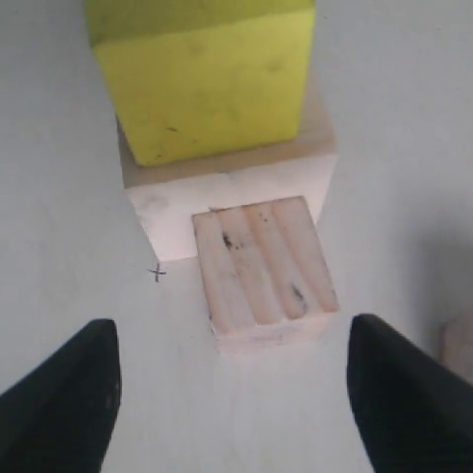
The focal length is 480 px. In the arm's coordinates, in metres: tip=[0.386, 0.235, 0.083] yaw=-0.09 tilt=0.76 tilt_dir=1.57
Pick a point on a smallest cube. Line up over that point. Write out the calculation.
Smallest cube: at (265, 264)
Going straight down, the gripper lands at: (244, 385)
Offset right in the picture ~ 0.009 m
Offset up in the picture ~ 0.041 m
Picture right, in the arm's axes = (cos(yaw), sin(yaw)) = (cos(-0.09), sin(-0.09)) = (0.996, -0.090)
Picture up, in the arm's axes = (-sin(yaw), cos(yaw)) = (0.090, 0.996)
Move = offset right * picture right + offset up * picture up = 0.009 * (0.996, -0.090) + 0.041 * (0.090, 0.996) = (0.013, 0.040) m
New position = tip + move = (0.386, 0.235) + (0.013, 0.040) = (0.399, 0.275) m
Length of the move = sqrt(0.013**2 + 0.040**2) = 0.042 m
Lined up before moving (within 0.02 m)? 0.042 >= 0.02, so no
